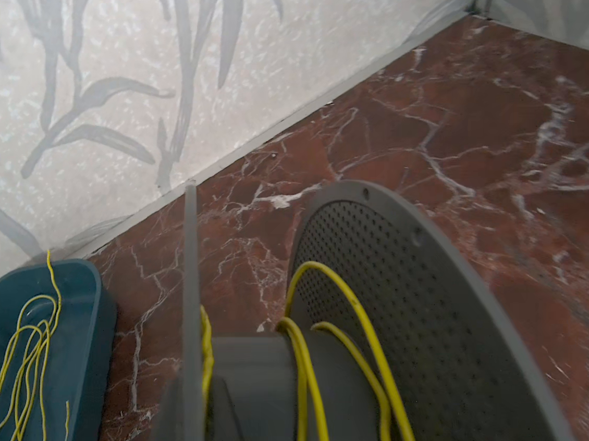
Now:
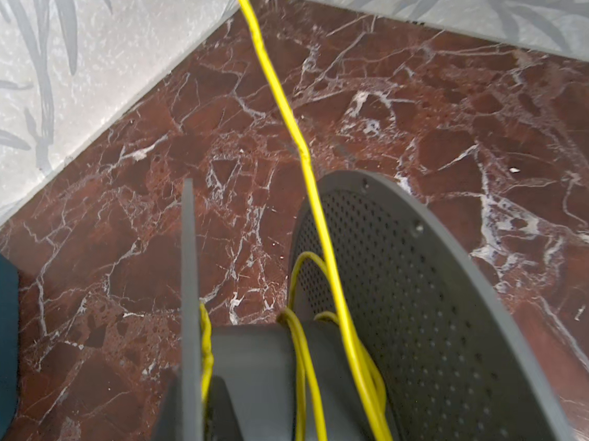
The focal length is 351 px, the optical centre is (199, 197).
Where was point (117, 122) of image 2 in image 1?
[255, 152]
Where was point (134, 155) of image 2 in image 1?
[273, 201]
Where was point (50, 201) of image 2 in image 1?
[164, 230]
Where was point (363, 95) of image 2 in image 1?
out of view
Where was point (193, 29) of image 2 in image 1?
[366, 53]
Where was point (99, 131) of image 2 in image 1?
[230, 156]
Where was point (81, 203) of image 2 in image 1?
[199, 244]
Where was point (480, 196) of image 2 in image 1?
out of view
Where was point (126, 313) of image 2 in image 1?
hidden
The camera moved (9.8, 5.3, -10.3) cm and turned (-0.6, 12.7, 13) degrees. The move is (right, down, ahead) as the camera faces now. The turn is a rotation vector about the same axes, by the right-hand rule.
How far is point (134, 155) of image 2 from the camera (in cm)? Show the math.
In image 1: (273, 201)
Lens distortion: small
Corrected for the turn = (273, 201) rotated by (0.6, -12.7, -13) degrees = (193, 190)
Shift in x = 193 - 134 = 59 px
Pixels from centre = 193 - 199 = -6 px
Depth = (focal length · move right - pixels from centre · move ahead) / shift = (351 · 9.8 - (-6) · (-10.3)) / 59 = (3439.8 - 61.8) / 59 = 3378 / 59 = 57.3 cm
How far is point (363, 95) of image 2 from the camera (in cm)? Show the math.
In image 1: out of view, so can't triangulate
Depth by eye ≈ 51.3 cm
